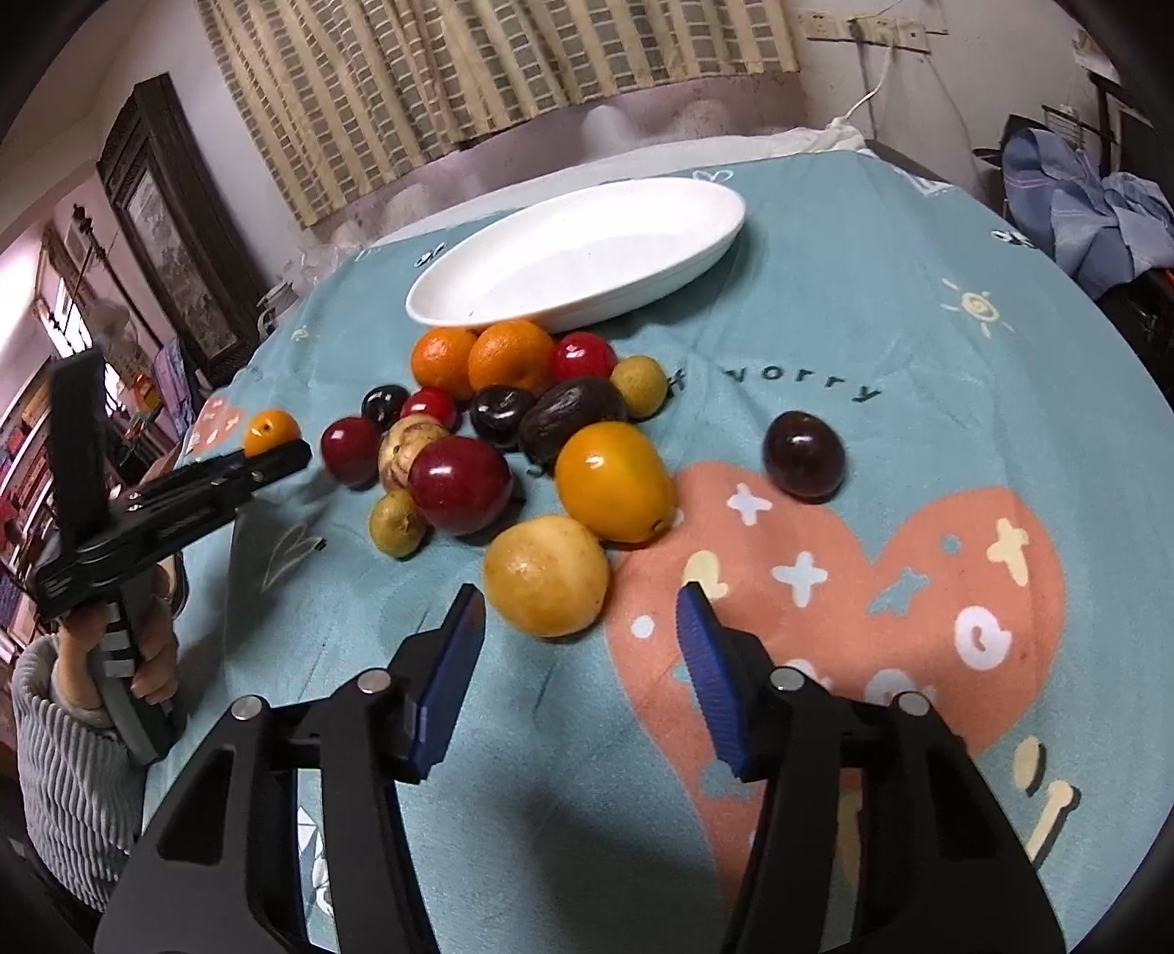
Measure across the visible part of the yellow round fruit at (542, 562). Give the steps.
True size: about 3.7 cm
Edges: (528, 520), (566, 635)
Apparent size = sqrt((566 - 528)^2 + (635 - 520)^2) = 121 px
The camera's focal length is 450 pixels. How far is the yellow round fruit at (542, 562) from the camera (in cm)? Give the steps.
Distance = focal length * true size / apparent size = 450 * 3.7 / 121 = 13.8 cm
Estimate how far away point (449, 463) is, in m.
0.163
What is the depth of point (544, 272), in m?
0.325
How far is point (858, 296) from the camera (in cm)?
18.5
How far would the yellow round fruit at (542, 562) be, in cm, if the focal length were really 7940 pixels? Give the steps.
Distance = focal length * true size / apparent size = 7940 * 3.7 / 121 = 242.8 cm
